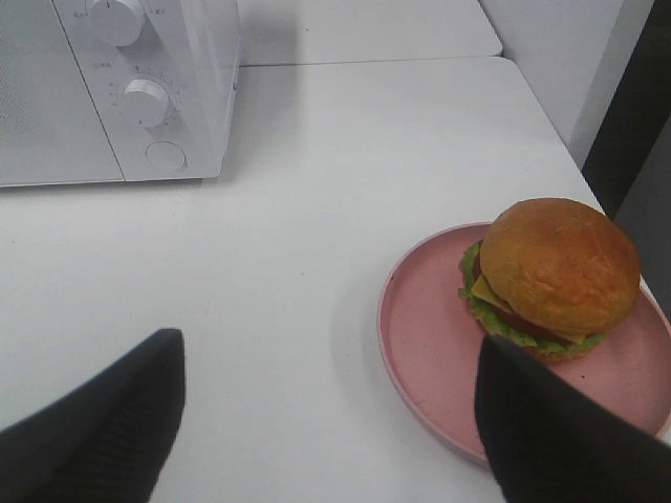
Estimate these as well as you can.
Along the gripper's pointing direction, would the pink plate at pixel <430, 335> lie beyond a 7 inches advance? Reply YES or NO.

YES.

gap between jaw tips and the burger at pixel <550, 275>? No need to be exact.

The burger at pixel <550, 275> lies roughly 10 inches from the fingertips.

Quick one: lateral offset from the jaws to the pink plate at pixel <430, 335>? No need to be exact.

The side offset from the fingertips to the pink plate at pixel <430, 335> works out to 3 inches right.

